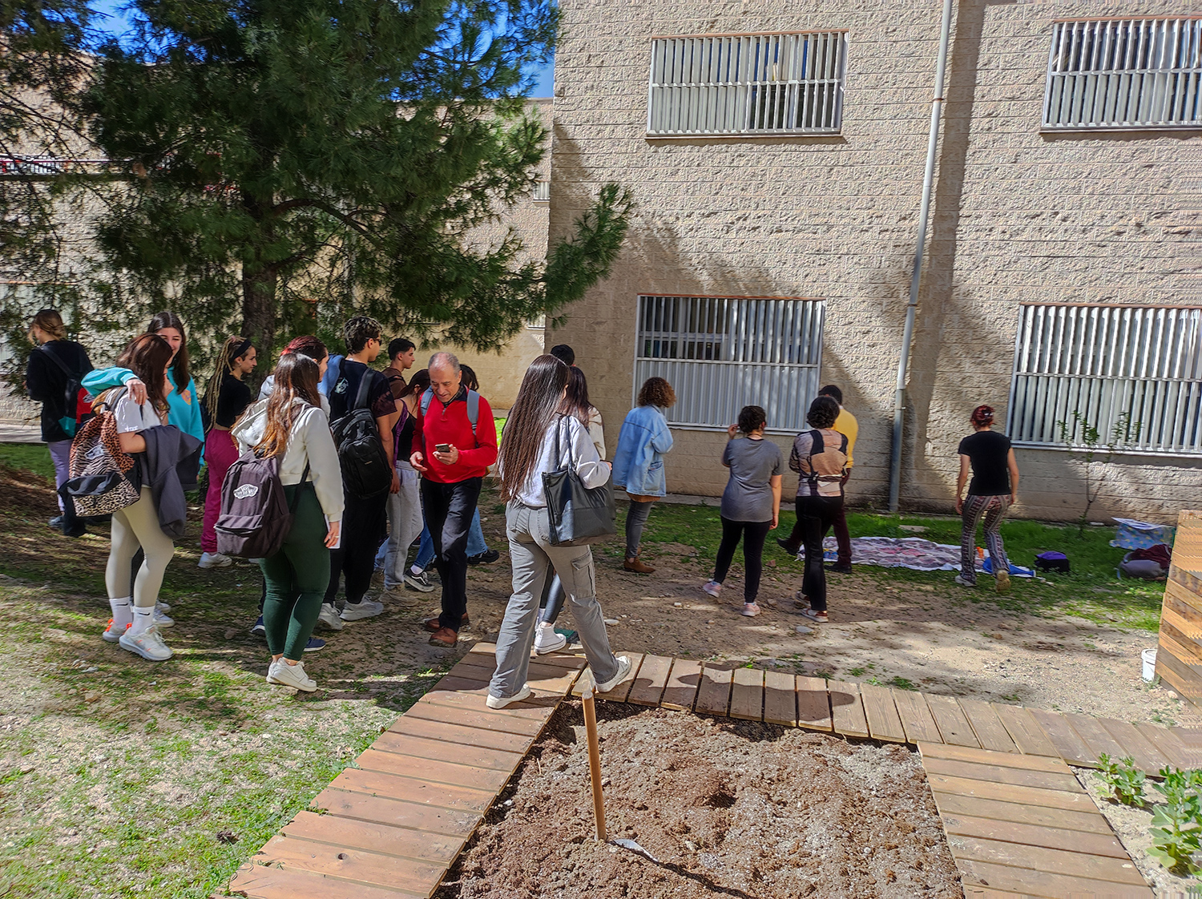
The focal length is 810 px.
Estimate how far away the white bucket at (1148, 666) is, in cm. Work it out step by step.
Edges: (1148, 648), (1148, 684)
Actual size ≈ 22.9 cm
Apparent size = 684 - 648 = 36 px
Distance from the camera = focal length × actual size / apparent size = 810 × 22.9 / 36 = 515.2 cm
